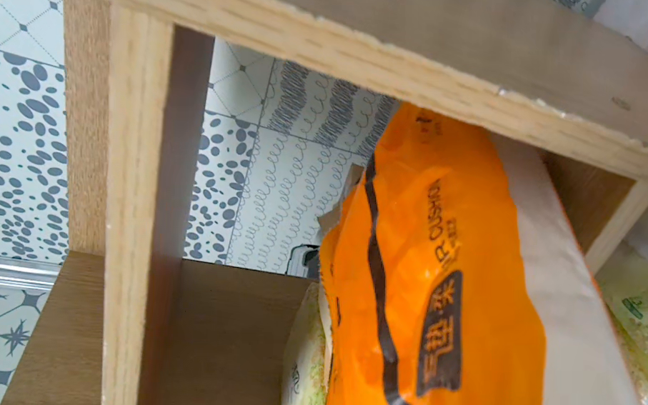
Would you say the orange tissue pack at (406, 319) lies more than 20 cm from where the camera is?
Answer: no
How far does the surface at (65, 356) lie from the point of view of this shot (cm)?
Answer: 38.0
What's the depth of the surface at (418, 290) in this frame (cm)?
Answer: 13.3
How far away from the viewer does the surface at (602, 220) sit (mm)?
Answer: 156
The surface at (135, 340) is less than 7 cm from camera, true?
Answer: no
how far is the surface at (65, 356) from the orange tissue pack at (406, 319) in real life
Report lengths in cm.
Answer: 33.3
